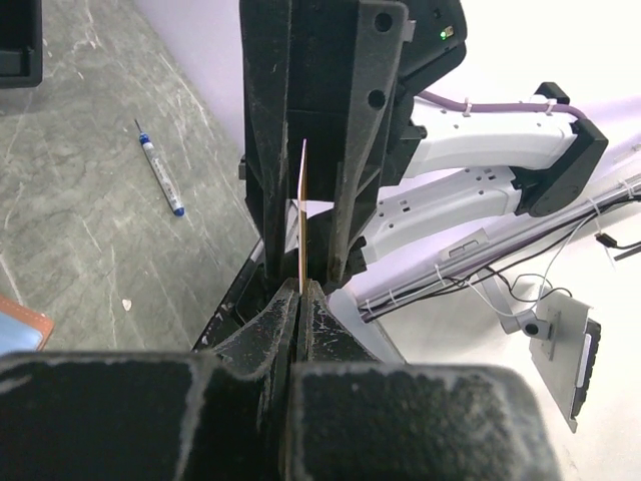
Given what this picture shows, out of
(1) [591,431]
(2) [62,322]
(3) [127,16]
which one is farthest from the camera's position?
(1) [591,431]

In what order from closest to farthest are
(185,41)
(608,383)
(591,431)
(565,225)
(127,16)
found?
1. (127,16)
2. (185,41)
3. (565,225)
4. (608,383)
5. (591,431)

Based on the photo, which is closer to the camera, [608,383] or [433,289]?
[433,289]

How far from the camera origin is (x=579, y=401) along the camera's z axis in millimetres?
589

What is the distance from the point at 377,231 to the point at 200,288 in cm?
20.7

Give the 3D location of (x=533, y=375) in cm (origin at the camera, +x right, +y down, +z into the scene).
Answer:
(52.0, 32.2, 94.6)

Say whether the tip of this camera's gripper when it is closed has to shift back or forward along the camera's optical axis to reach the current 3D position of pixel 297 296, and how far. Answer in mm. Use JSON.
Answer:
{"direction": "back", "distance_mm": 26}

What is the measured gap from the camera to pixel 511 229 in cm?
77.6

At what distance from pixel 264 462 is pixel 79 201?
0.34m

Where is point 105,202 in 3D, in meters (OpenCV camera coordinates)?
(-0.197, -0.037, 0.359)

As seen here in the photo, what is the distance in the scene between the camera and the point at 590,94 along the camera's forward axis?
65.3 centimetres

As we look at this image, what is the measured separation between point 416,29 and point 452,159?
0.15m

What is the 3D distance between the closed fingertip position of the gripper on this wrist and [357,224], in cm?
5.5

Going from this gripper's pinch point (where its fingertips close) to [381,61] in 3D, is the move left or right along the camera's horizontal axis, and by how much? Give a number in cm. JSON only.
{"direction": "right", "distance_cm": 2.5}

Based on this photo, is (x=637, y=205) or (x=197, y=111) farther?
(x=637, y=205)

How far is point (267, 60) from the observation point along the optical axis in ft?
0.54

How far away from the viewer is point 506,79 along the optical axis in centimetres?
65.7

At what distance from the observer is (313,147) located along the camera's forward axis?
205 millimetres

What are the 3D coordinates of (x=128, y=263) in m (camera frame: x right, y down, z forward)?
(-0.170, 0.018, 0.349)

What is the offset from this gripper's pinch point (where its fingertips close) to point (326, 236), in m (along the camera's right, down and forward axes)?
(0.006, -0.026, 0.308)

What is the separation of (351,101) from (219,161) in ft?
1.56

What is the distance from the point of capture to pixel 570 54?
24.86 inches

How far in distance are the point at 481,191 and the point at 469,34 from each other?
0.34 metres

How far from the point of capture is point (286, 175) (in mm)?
166

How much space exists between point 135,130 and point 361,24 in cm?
37.2

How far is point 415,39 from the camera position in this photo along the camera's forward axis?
248mm

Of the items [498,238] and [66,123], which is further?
[498,238]
